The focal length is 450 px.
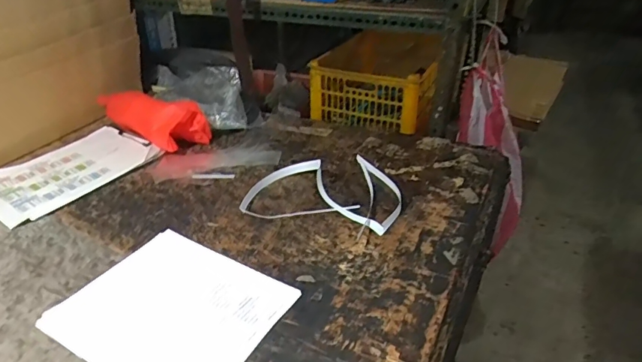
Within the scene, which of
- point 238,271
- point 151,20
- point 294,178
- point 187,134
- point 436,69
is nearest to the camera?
point 238,271

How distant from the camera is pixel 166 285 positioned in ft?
2.193

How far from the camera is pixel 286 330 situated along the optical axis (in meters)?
0.581

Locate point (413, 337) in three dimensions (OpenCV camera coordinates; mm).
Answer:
(114, 193, 559)

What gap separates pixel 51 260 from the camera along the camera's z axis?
711 millimetres

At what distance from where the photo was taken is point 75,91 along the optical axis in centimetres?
106.9

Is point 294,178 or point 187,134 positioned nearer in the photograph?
point 294,178

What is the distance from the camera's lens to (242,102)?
1.030m

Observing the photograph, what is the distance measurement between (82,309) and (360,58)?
951 millimetres

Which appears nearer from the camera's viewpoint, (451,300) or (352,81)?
(451,300)

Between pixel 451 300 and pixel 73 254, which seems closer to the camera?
pixel 451 300

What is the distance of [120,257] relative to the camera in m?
0.717

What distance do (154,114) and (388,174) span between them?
518 mm

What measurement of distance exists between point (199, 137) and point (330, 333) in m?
0.588

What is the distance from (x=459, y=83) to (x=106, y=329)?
1.008 m

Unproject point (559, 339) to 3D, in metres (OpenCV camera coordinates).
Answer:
(0.734, 0.485, 1.392)

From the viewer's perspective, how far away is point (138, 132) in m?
1.031

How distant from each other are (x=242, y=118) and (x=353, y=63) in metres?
0.449

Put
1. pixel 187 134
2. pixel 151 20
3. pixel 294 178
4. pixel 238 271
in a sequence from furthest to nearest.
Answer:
pixel 151 20 → pixel 187 134 → pixel 294 178 → pixel 238 271

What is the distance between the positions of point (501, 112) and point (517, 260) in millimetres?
855

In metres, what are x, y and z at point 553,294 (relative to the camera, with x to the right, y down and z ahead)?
(0.790, 0.383, 1.537)

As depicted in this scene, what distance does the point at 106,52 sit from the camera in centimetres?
105.4

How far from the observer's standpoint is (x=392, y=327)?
57.4 centimetres
